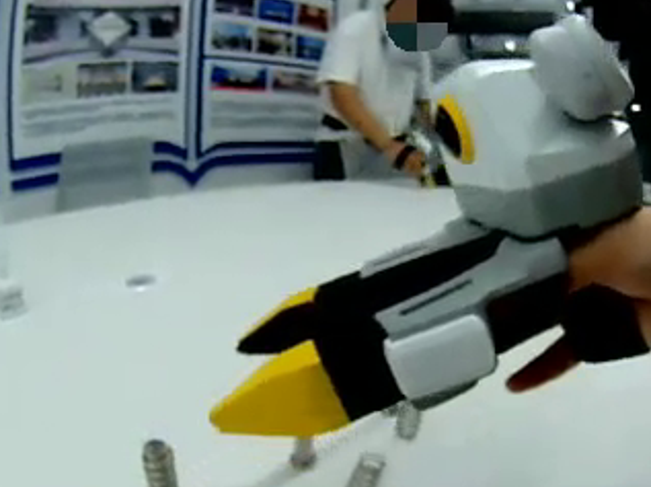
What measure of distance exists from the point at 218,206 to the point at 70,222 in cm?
34.2

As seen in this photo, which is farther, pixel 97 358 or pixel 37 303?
pixel 37 303

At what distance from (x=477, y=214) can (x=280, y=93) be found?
2.65 meters

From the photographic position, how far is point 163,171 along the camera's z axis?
7.430 feet

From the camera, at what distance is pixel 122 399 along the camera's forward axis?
0.940ft

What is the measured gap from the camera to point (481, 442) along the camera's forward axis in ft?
0.87

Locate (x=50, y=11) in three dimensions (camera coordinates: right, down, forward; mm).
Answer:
(-1286, -1185, 1579)

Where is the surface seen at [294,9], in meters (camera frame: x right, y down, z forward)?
(-0.180, -1.516, 2.510)

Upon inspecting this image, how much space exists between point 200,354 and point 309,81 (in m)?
2.67

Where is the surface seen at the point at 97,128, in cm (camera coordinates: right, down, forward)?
(-113.4, -61.9, 194.1)

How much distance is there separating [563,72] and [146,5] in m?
2.38

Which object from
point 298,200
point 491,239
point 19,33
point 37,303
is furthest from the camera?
point 19,33

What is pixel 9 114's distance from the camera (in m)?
1.60

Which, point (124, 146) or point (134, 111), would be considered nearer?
point (124, 146)

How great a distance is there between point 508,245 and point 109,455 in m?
0.26

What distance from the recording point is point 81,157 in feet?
5.38

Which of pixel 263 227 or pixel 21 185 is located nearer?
pixel 263 227

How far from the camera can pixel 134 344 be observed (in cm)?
36.8

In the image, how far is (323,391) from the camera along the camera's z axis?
0.457 feet

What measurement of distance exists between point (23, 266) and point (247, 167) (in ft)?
6.96

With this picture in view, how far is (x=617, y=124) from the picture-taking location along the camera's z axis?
13.2cm

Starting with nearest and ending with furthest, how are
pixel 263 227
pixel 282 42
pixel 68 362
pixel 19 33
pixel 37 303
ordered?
1. pixel 68 362
2. pixel 37 303
3. pixel 263 227
4. pixel 19 33
5. pixel 282 42

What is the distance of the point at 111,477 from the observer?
21.1cm
